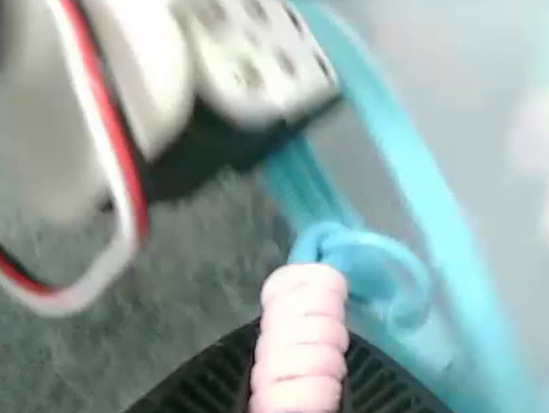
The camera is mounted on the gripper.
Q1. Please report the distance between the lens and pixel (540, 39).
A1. Relative to the camera, pixel (540, 39) sits at a depth of 27.9 centimeters.

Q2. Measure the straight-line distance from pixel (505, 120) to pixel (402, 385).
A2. The straight-line distance between pixel (505, 120) and pixel (402, 385) is 19.1 centimeters.

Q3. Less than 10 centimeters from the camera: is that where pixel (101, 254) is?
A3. No.

